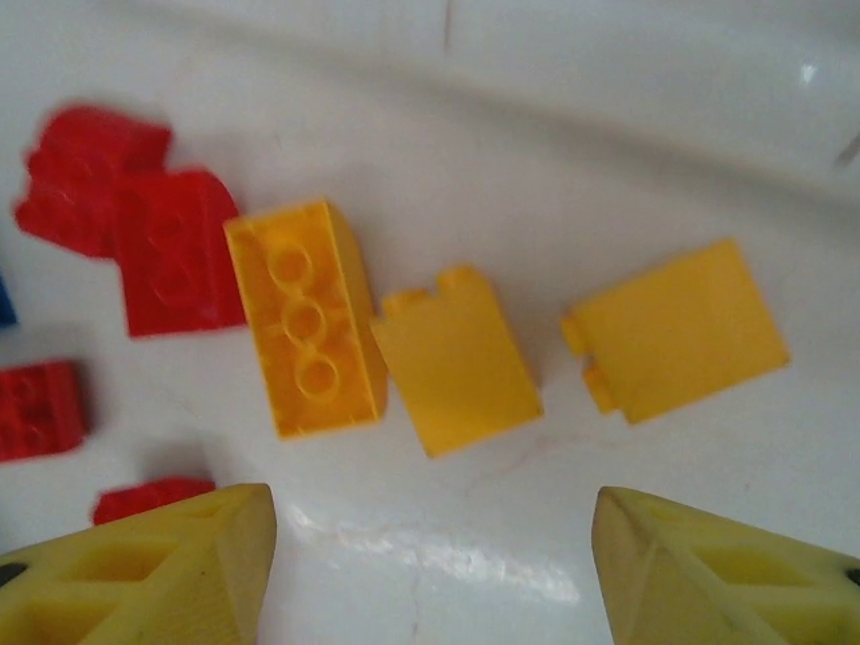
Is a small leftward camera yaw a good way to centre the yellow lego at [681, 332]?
No
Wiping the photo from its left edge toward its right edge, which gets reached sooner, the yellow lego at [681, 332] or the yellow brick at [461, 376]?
The yellow brick
